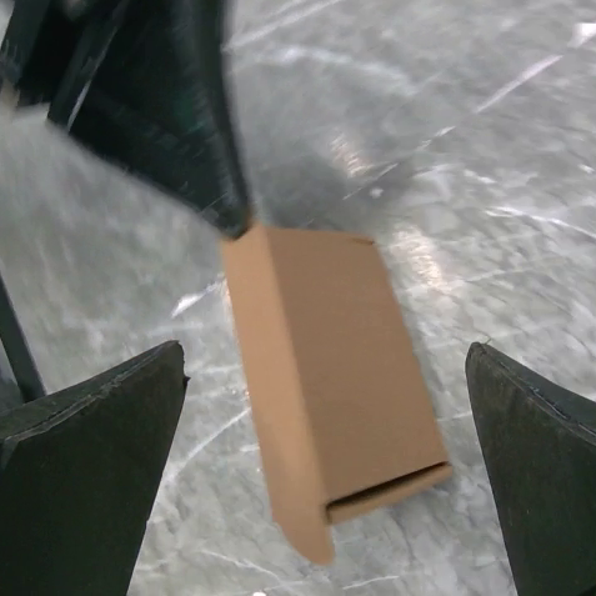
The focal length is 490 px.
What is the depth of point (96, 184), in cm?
35.0
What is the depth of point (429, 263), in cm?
28.8
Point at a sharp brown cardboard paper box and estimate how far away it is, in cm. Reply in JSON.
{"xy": [350, 440], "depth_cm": 20.6}
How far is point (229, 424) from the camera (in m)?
0.29
